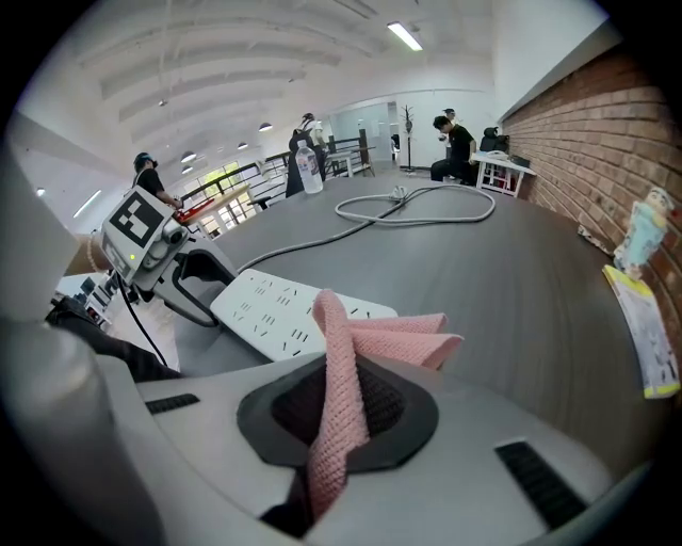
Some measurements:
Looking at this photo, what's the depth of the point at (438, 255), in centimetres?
21.8
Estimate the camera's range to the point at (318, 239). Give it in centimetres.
30.9
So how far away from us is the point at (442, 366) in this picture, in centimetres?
11.5
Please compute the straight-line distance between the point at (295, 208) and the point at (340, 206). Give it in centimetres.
16.6
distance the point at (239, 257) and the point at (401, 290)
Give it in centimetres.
33.9
